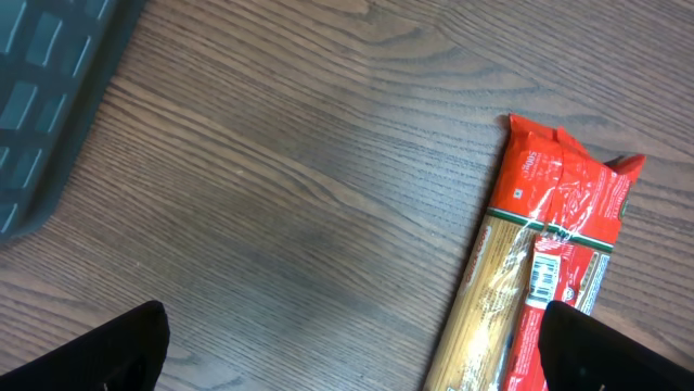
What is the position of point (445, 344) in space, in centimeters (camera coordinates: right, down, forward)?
(6.5, 10.0, 23.8)

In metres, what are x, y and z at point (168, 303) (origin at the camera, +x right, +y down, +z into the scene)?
(-0.133, 0.079, 0.257)

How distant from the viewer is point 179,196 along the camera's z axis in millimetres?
253

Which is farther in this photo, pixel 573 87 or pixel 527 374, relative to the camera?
pixel 573 87

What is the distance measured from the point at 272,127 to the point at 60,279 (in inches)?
7.64

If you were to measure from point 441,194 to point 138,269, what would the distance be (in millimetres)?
228

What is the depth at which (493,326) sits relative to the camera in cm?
22.3

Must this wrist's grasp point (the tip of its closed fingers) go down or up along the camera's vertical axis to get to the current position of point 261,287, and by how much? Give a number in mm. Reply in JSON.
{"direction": "down", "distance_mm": 32}

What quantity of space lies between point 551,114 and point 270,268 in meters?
0.229

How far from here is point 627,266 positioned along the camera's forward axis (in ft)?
0.829

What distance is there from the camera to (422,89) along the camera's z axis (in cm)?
24.8

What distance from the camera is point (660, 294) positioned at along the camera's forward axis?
253mm

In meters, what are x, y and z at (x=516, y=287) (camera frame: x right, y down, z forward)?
(0.105, 0.057, 0.219)

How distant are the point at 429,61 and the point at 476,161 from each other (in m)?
0.078

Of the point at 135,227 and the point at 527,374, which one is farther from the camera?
the point at 135,227

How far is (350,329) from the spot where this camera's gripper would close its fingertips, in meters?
0.173

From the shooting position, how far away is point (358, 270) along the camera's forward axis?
0.835 feet

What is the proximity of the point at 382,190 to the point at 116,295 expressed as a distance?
8.28 inches

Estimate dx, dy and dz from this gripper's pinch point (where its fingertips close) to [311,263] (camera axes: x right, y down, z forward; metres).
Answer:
(-0.026, 0.014, 0.159)

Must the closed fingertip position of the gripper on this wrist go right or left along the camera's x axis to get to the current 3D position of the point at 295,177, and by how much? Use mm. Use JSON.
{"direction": "left", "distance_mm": 37}

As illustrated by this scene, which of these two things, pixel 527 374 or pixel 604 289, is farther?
pixel 604 289

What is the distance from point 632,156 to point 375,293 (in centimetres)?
20.1

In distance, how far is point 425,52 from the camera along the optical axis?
24.7 centimetres

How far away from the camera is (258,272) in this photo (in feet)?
0.838

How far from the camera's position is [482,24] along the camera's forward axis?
24.6 cm
